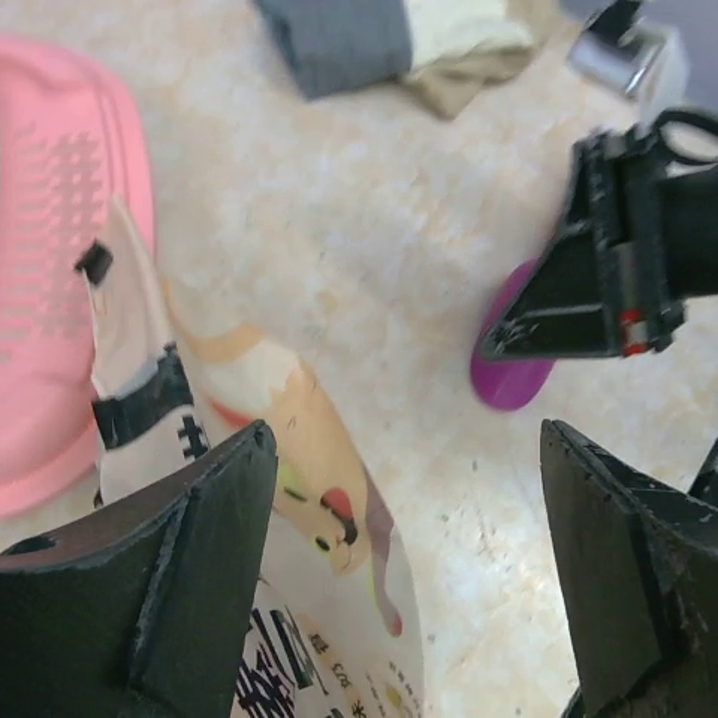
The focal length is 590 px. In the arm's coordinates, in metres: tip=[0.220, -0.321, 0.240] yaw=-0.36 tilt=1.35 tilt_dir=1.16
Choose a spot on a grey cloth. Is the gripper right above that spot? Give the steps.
Grey cloth: at (340, 45)
Spot straight below the gripper: (362, 525)
Error right in the picture ≈ -0.026 m
Error up in the picture ≈ 0.368 m
Picture right, in the arm's axes = (cos(yaw), sin(yaw)) = (cos(-0.36), sin(-0.36)) = (0.936, -0.352)
Picture up, in the arm's axes = (-sin(yaw), cos(yaw)) = (0.352, 0.936)
Move = error right × picture right + error up × picture up = -0.026 × (0.936, -0.352) + 0.368 × (0.352, 0.936) = (0.105, 0.354) m
Target = tip + move = (0.220, -0.321) + (0.105, 0.354) = (0.325, 0.033) m
Length of the move = √(0.105² + 0.354²) = 0.369 m
Lined up (within 0.02 m)? 0.369 ≥ 0.02, so no
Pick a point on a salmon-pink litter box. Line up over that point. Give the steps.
Salmon-pink litter box: at (30, 133)
Spot straight below the gripper: (362, 525)
Error right in the picture ≈ -0.185 m
Error up in the picture ≈ 0.196 m
Picture right, in the arm's axes = (cos(yaw), sin(yaw)) = (cos(-0.36), sin(-0.36)) = (0.936, -0.352)
Picture up, in the arm's axes = (-sin(yaw), cos(yaw)) = (0.352, 0.936)
Move = error right × picture right + error up × picture up = -0.185 × (0.936, -0.352) + 0.196 × (0.352, 0.936) = (-0.104, 0.249) m
Target = tip + move = (0.220, -0.321) + (-0.104, 0.249) = (0.116, -0.072) m
Length of the move = √((-0.104)² + 0.249²) = 0.270 m
Lined up before moving (within 0.02 m)? 0.270 ≥ 0.02, so no
